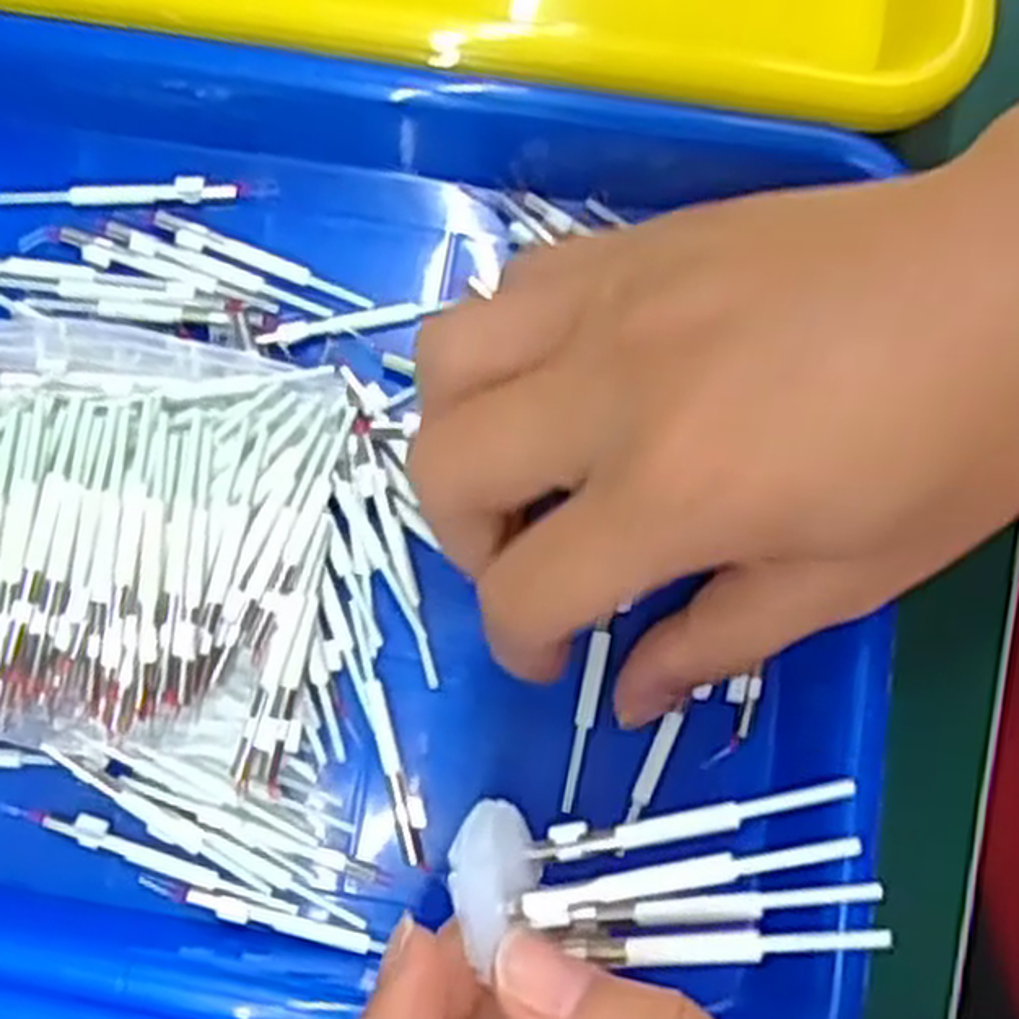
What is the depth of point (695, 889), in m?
0.23
